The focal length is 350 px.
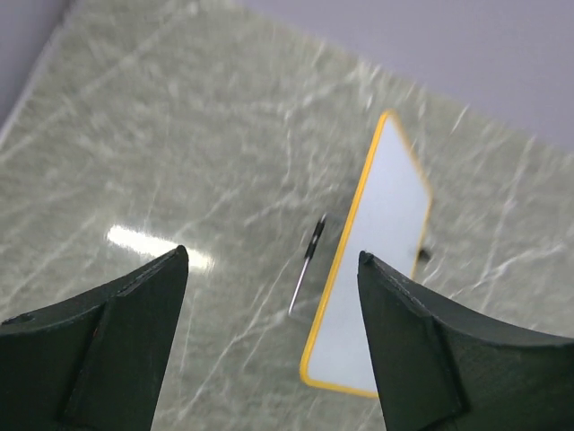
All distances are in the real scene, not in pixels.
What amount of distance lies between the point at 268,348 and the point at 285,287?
0.264 ft

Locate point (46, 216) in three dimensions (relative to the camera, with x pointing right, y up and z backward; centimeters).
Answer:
(-28.8, 0.1, -41.7)

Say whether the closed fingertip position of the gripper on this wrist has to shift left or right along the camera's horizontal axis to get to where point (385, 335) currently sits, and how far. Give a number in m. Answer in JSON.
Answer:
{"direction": "right", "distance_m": 0.037}

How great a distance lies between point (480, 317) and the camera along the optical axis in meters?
0.082

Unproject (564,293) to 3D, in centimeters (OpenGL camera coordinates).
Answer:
(47.9, -12.9, -59.6)

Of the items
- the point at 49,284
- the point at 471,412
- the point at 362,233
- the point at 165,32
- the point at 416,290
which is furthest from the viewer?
the point at 165,32

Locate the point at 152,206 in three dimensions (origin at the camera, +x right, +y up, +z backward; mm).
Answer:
(-171, 15, -452)

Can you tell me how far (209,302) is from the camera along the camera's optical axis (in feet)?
1.456

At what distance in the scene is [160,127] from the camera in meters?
0.476

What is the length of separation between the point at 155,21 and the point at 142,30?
2.5 cm

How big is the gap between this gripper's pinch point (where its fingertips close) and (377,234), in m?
0.265

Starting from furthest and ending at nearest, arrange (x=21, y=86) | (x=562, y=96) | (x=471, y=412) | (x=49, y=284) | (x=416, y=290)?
(x=562, y=96), (x=21, y=86), (x=49, y=284), (x=416, y=290), (x=471, y=412)

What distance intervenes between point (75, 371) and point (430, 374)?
0.074 meters

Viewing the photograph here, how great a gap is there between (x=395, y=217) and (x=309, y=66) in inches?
11.43

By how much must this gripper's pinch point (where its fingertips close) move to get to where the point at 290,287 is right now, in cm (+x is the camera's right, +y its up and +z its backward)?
(1.2, -7.7, -32.5)

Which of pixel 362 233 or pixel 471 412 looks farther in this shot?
pixel 362 233

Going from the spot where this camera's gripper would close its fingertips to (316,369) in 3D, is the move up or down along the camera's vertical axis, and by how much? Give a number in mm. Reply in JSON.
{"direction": "down", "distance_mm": 119}

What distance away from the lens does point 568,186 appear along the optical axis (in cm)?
65.4

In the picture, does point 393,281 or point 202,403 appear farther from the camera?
point 202,403

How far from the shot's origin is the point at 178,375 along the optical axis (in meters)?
0.417

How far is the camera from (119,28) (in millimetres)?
494

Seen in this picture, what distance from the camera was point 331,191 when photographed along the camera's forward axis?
1.712ft

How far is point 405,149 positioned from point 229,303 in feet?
0.972

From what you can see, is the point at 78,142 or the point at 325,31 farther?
the point at 325,31

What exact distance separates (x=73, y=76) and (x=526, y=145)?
2.485ft

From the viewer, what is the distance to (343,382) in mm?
355

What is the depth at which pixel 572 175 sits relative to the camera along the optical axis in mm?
664
